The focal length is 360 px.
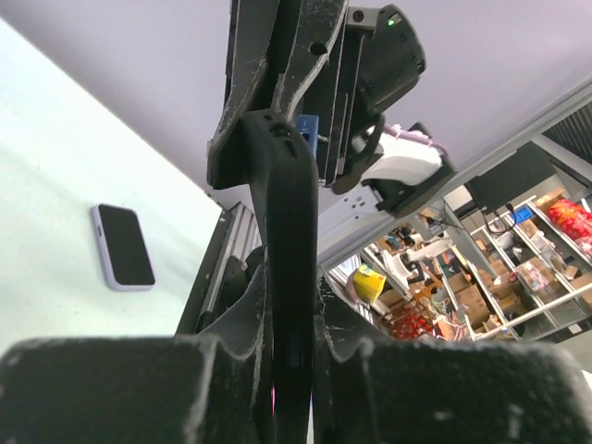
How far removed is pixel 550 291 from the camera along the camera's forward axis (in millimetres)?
4066

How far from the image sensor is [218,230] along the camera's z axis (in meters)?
0.83

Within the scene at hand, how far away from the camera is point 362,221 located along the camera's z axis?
0.58 meters

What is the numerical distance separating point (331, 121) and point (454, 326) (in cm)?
433.7

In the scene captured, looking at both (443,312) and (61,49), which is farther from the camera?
(443,312)

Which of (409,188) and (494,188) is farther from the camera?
(494,188)

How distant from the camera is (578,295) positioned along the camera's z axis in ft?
12.84

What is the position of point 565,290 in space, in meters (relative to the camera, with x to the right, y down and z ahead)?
(2.975, 0.739, 3.994)

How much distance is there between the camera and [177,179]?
80.3cm

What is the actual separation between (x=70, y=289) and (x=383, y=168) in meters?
0.43

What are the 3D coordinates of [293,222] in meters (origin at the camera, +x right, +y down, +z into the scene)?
(-0.001, -0.001, 0.089)

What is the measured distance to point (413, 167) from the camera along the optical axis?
464 millimetres

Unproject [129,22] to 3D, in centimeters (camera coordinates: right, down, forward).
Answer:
(-34.3, -40.7, 72.1)

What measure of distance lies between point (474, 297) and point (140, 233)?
4545 millimetres

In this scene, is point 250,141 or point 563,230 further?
point 563,230

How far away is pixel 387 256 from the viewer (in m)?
1.71

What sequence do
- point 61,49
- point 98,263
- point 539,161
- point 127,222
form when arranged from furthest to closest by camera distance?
point 539,161, point 61,49, point 127,222, point 98,263

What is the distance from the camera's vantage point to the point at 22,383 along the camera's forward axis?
32mm

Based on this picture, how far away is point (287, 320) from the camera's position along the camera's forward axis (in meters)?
0.09

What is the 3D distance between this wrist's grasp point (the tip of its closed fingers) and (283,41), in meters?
0.10

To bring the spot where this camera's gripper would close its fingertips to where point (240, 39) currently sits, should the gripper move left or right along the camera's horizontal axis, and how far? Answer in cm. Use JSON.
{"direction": "left", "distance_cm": 2.4}

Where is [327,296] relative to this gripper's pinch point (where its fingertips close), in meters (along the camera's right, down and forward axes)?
(0.010, 0.003, -0.047)

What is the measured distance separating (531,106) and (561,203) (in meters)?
4.27

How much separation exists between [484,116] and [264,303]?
91.1 centimetres

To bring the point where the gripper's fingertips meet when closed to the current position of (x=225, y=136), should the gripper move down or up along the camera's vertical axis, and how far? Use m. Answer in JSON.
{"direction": "up", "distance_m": 0.048}

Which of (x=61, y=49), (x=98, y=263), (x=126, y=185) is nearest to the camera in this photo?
(x=98, y=263)
